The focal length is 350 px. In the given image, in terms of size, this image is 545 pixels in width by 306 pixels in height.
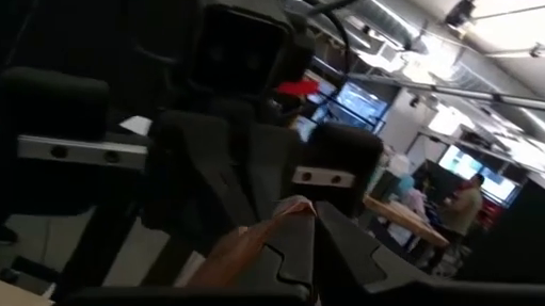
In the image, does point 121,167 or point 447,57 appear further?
point 447,57

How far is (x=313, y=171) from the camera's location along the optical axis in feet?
0.639

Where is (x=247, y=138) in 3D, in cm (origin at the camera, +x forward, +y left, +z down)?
(16.2, 1.1, -0.7)

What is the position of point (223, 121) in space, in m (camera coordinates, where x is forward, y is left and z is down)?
(0.155, 0.022, -0.014)

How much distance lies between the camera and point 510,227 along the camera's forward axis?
9.202ft

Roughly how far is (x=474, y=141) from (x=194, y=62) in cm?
544.5

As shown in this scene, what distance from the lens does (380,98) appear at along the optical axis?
509.9 centimetres

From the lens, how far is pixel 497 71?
4.329 meters

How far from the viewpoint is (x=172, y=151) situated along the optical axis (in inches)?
5.85

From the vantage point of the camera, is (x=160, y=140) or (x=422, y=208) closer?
(x=160, y=140)

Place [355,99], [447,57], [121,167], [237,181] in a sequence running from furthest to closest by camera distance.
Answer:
[355,99]
[447,57]
[121,167]
[237,181]

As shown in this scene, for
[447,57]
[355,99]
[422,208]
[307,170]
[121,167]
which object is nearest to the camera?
[121,167]

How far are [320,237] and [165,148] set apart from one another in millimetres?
88

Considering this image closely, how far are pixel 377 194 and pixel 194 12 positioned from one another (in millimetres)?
2491

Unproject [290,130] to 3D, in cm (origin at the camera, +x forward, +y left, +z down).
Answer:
(17.1, -0.9, -1.1)

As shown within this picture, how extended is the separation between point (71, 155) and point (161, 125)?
40mm

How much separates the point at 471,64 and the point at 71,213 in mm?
5022

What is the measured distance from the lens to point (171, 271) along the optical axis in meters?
0.517

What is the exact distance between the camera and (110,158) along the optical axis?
154 millimetres

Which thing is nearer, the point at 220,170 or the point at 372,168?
the point at 220,170

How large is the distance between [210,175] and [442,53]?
489.0cm

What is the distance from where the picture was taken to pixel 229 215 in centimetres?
12.4

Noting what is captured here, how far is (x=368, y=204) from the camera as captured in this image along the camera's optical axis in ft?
7.799
